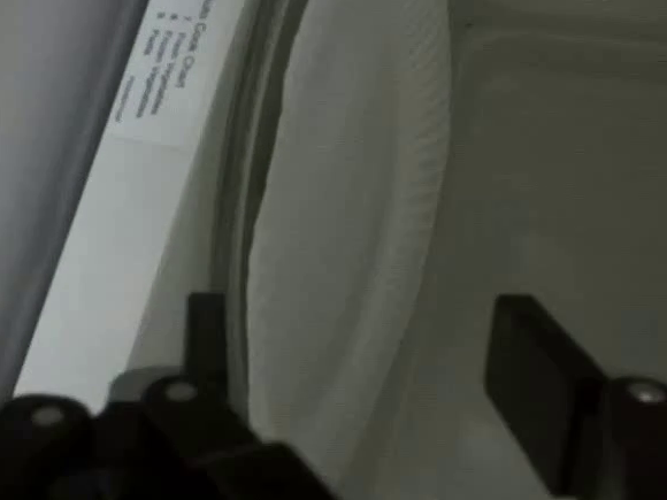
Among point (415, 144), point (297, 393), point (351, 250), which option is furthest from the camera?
point (415, 144)

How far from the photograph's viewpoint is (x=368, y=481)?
510mm

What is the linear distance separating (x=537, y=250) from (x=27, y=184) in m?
0.36

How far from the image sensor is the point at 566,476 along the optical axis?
144mm

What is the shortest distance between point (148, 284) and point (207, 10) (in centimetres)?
7.8

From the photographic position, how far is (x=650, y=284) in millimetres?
506

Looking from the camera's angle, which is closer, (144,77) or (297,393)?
(144,77)

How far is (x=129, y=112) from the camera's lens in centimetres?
22.7

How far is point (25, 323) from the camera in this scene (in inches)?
8.76

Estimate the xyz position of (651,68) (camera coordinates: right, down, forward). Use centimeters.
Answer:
(17.8, -10.4, 51.7)

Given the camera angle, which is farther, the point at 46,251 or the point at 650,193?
the point at 650,193

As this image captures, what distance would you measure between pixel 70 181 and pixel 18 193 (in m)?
0.02

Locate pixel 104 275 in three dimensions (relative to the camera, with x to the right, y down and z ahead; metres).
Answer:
(-0.060, 0.007, 0.214)

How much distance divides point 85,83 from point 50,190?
3.2cm

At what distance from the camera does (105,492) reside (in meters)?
0.11

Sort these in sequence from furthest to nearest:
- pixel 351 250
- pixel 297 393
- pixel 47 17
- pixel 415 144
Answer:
pixel 415 144 → pixel 351 250 → pixel 297 393 → pixel 47 17

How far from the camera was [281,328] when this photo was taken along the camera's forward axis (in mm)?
252

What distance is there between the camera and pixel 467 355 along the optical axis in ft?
1.71

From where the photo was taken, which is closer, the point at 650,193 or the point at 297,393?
the point at 297,393

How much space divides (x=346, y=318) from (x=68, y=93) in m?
0.17

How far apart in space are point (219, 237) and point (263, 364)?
0.04m

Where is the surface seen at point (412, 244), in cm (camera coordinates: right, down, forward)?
(3.5, -0.3, 40.4)

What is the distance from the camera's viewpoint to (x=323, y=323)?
319mm
